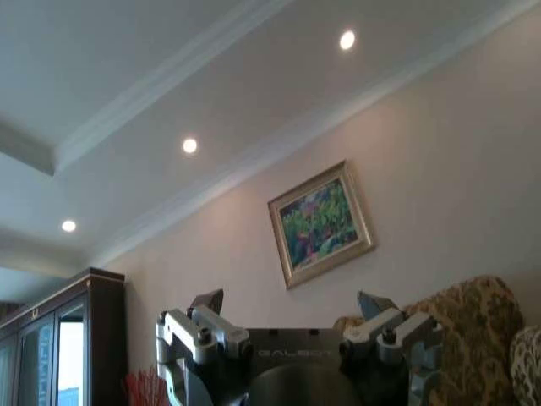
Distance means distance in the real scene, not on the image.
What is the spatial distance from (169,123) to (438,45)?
2371mm

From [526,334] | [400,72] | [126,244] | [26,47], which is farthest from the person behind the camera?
[126,244]

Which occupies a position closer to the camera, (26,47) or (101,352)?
(26,47)

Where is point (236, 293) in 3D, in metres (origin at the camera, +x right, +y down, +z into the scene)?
(-0.337, 0.596, 2.542)

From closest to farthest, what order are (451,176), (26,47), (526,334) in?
(526,334) < (26,47) < (451,176)

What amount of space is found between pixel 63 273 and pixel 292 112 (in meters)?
3.005

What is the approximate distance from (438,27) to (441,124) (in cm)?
63.6

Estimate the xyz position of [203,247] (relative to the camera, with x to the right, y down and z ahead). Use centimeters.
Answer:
(-70.3, 30.0, 278.4)

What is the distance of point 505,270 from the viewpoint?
6.180 ft

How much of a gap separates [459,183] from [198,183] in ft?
7.799

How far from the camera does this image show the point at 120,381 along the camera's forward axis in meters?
2.620

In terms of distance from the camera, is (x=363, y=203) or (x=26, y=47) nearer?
(x=26, y=47)

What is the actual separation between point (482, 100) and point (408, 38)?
69.7cm

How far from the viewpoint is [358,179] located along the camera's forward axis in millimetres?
2400

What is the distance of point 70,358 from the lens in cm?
257.6

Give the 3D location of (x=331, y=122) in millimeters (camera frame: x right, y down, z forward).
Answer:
(562, -611, 2615)

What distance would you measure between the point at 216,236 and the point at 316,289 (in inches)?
42.44

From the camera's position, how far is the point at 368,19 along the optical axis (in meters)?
2.103

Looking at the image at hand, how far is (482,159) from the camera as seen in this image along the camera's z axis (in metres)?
2.103

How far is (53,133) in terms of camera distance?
215.8 centimetres

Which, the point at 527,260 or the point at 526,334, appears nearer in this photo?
the point at 526,334

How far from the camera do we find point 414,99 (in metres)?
2.394

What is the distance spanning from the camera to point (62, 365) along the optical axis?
2.577 metres
